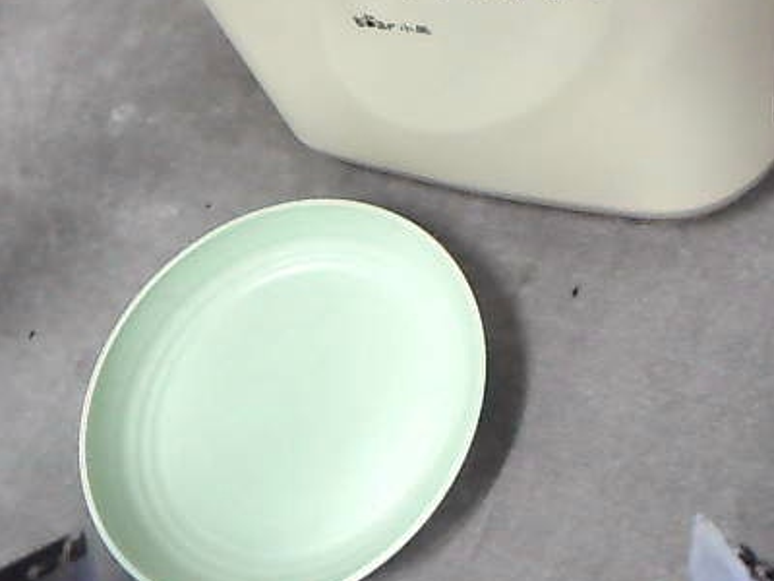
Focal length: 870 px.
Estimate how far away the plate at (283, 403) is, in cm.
38.4
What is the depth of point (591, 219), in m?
0.40
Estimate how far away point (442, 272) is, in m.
0.39
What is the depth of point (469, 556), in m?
0.36
